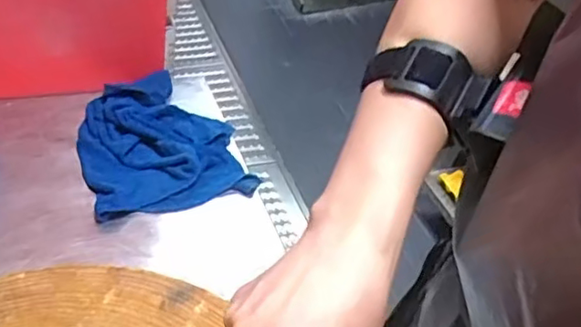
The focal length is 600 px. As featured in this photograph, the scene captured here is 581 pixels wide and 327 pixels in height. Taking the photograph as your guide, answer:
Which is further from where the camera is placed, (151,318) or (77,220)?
(77,220)

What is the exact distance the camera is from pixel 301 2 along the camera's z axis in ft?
7.98

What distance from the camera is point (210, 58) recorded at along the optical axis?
2.17m

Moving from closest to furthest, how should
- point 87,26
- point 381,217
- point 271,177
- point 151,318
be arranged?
point 381,217 → point 151,318 → point 87,26 → point 271,177

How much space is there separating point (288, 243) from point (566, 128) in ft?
4.52

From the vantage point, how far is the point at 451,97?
0.36 m

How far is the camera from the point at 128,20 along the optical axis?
78.0 cm

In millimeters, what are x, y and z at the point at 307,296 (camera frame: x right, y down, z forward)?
(8, 67, 302)

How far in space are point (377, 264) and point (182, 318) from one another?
0.577ft

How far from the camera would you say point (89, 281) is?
43.2cm

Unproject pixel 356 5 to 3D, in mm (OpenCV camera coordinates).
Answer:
(244, -618, 2501)

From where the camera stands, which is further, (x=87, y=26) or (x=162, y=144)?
(x=87, y=26)

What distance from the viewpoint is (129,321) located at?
412 mm

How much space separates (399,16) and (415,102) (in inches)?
2.54

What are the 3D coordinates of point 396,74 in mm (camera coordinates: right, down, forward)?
(58, -50, 361)

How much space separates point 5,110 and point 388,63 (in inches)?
21.03

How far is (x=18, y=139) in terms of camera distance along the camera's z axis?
68.7 cm

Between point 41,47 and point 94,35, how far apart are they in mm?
70

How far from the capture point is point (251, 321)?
0.30 m

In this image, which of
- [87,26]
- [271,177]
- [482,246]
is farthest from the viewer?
[271,177]

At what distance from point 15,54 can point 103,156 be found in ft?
0.65

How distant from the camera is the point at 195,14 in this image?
7.691ft
